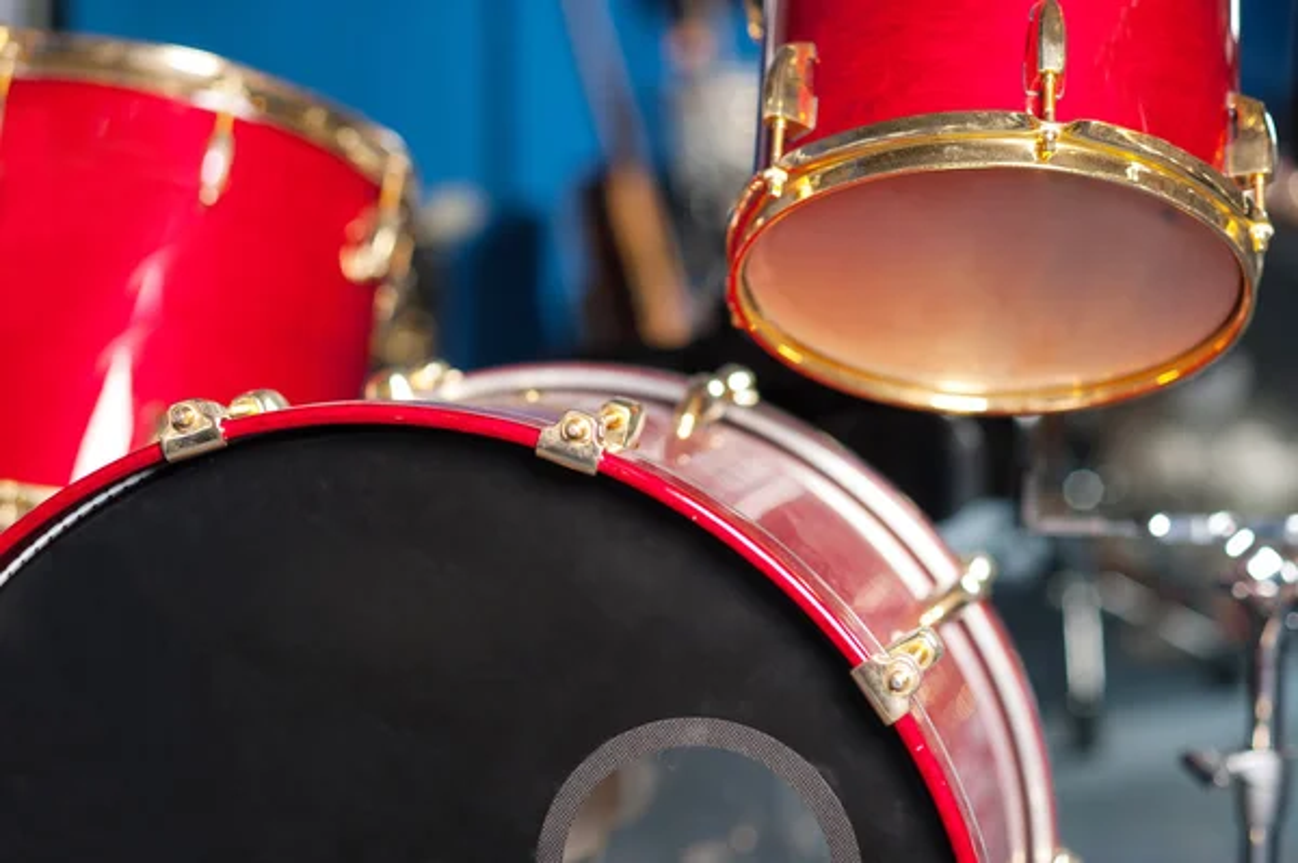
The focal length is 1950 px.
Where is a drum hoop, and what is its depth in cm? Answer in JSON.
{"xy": [978, 156], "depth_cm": 108.1}
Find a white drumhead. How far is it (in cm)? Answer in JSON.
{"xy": [994, 286], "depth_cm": 129.7}
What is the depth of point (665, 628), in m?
1.00
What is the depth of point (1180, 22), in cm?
113.3
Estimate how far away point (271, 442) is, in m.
1.05
